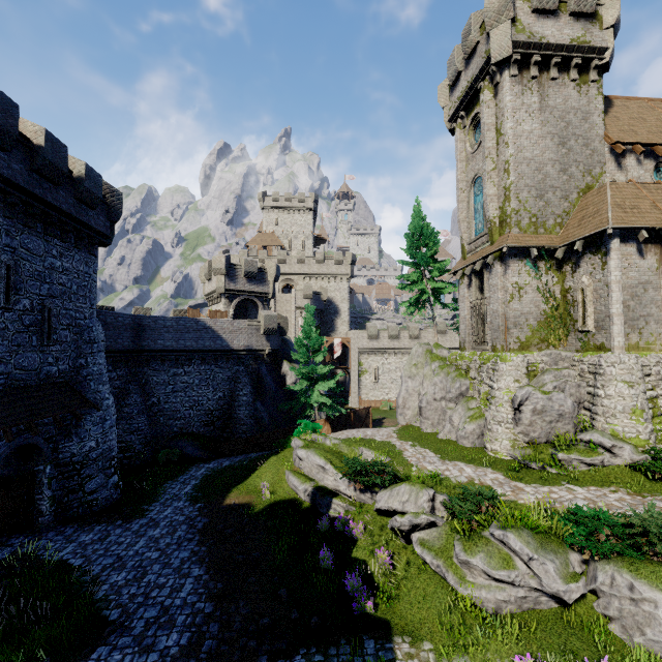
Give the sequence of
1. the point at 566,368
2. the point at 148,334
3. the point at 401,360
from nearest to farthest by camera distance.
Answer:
the point at 566,368 < the point at 148,334 < the point at 401,360

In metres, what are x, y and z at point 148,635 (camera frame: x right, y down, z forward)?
(-5.05, 8.42, 9.15)

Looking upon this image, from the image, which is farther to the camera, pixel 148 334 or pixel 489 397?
pixel 148 334

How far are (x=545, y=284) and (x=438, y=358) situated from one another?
950 cm

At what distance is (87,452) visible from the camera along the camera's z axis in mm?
16422

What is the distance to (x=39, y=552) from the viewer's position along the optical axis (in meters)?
13.1

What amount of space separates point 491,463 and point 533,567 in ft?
23.3

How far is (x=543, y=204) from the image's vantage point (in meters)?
18.4

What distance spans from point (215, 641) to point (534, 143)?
25.7 metres

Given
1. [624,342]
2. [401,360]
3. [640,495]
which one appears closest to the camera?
[640,495]

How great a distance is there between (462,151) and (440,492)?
21.9 meters

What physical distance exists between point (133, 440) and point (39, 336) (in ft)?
36.4

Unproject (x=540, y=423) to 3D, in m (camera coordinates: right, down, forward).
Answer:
(9.75, 4.31, 15.41)

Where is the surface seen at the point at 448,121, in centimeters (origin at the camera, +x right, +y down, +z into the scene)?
(864, -1541, 2436)

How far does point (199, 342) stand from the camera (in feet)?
87.3

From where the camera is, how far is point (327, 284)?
5341 cm

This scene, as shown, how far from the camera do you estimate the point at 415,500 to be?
11984 mm

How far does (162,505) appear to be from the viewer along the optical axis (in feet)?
55.4

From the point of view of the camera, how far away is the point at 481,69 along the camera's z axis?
19.8 metres

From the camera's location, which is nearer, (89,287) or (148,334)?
(89,287)

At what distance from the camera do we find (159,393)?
2530 cm

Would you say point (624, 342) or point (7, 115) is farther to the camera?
point (624, 342)

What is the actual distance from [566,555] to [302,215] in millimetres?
65161
